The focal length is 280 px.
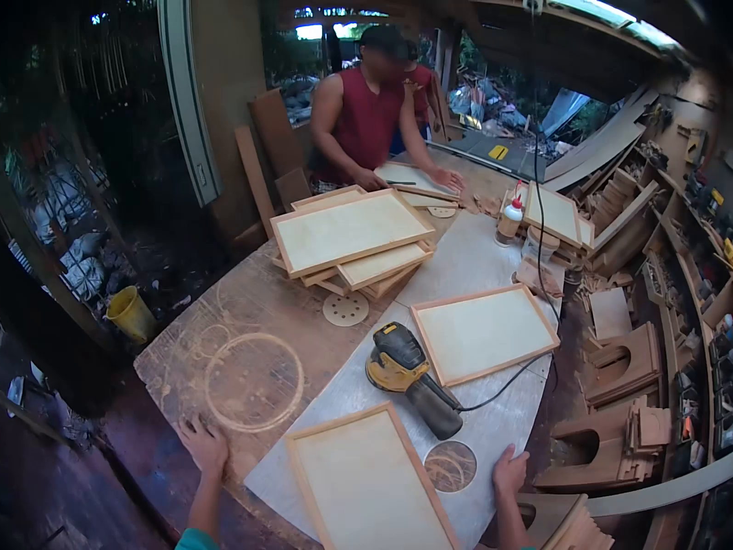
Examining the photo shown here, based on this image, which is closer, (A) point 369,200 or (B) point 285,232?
(B) point 285,232

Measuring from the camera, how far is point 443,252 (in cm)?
91.7

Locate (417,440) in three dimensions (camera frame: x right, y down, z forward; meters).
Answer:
(0.110, 0.347, 0.514)

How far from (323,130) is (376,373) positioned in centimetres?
95.3

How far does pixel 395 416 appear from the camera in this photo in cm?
53.7

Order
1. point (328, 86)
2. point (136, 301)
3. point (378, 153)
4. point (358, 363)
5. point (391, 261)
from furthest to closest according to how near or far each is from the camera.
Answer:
point (136, 301) > point (378, 153) > point (328, 86) > point (391, 261) > point (358, 363)

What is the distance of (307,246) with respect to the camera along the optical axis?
2.210ft

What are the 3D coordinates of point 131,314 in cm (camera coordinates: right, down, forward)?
(-157.2, 23.7, 138.9)

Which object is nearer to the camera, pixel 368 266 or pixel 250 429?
pixel 250 429

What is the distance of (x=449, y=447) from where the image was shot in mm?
505

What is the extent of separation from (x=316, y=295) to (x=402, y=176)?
68.5cm

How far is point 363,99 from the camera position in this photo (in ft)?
3.375

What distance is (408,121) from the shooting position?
113.2cm

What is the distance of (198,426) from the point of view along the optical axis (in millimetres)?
475

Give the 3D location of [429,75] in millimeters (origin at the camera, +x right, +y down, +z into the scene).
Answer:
(534, -1712, 1929)

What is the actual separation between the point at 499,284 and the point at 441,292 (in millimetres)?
209

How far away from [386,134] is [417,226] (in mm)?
683

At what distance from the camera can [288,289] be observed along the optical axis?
78.8cm

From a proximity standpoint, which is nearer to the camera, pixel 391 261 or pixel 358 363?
pixel 358 363

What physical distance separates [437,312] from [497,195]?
0.786 metres

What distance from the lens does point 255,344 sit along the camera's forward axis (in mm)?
664

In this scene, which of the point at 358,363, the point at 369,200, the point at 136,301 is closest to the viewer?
the point at 358,363

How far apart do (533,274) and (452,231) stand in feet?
1.097
